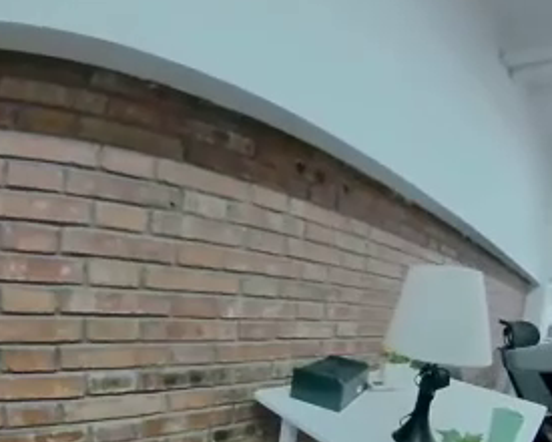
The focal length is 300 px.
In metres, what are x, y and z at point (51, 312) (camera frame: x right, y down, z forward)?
(-0.456, 0.153, 0.529)

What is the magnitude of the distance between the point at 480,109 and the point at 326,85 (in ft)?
3.884

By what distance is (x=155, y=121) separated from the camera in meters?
0.704

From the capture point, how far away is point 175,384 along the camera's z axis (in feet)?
2.109

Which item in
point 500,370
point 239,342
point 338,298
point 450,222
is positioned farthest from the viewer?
point 500,370

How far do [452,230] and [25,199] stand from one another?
5.615 ft

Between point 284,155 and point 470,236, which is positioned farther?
point 470,236

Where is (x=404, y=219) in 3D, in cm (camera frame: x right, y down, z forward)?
(52.6, -2.2, 122.8)

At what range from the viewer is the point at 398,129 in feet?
3.259

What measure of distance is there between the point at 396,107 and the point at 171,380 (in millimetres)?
1053

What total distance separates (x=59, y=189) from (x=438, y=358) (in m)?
0.782

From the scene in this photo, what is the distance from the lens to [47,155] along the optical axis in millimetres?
569

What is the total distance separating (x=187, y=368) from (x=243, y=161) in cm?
54.0

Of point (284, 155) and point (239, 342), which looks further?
point (284, 155)

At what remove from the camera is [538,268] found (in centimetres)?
237.9

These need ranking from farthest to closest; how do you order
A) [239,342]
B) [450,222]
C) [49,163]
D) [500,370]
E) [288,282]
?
[500,370] → [450,222] → [288,282] → [239,342] → [49,163]

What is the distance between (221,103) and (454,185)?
101.3cm

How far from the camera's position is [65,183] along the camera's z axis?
584mm

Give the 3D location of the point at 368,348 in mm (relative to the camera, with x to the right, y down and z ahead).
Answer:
(352, 470, 1050)

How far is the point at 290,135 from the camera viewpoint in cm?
91.6

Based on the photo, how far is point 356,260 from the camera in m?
1.038

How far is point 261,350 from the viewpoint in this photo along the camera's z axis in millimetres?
791

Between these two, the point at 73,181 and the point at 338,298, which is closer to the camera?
the point at 73,181
